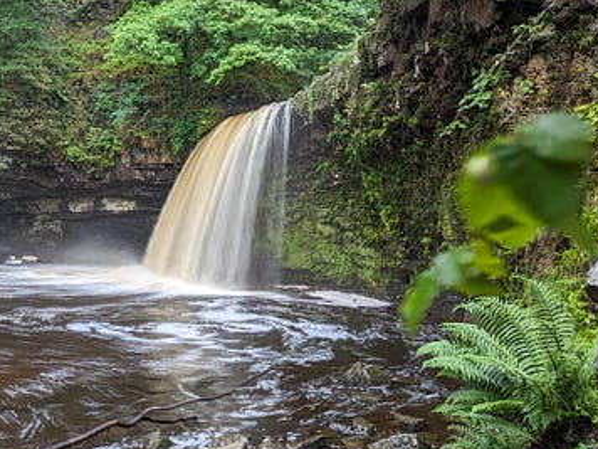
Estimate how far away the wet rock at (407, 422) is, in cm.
365.4
